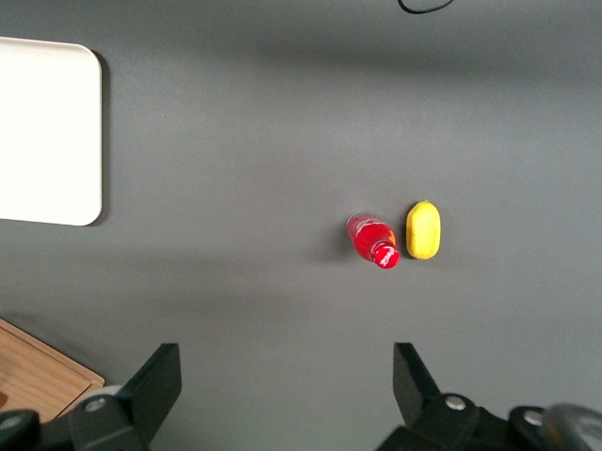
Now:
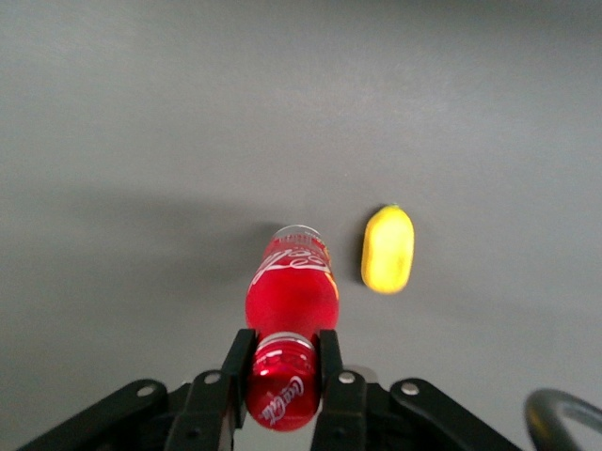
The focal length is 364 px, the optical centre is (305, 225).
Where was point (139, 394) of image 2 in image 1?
on the gripper
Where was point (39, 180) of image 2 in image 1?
[189, 206]
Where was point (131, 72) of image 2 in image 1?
[248, 131]
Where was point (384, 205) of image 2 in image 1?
[417, 201]
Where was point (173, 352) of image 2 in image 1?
[279, 318]
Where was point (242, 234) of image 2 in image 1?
[323, 230]
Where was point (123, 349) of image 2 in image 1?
[244, 319]
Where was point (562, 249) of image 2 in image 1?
[543, 221]
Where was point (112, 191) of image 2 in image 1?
[236, 208]
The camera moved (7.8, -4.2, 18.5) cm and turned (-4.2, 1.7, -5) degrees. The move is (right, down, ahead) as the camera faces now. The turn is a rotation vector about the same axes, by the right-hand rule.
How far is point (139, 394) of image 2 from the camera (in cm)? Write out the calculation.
Same point in image 1: it moves with the camera, so can't triangulate
Depth by eye ~ 10.3 cm
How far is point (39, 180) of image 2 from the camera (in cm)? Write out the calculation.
Same point in image 1: (189, 206)
Lens distortion: small
Corrected for the turn = (189, 206) rotated by (4.2, -1.7, 5) degrees = (179, 168)
Shift in x = 179 - 39 = 140 px
Pixels from centre = 179 - 305 = -126 px
Depth = (focal length * move right - pixels from centre * move ahead) / shift = (364 * 7.8 - (-126) * 18.5) / 140 = (2839.2 - (-2331)) / 140 = 5170.2 / 140 = 36.9 cm
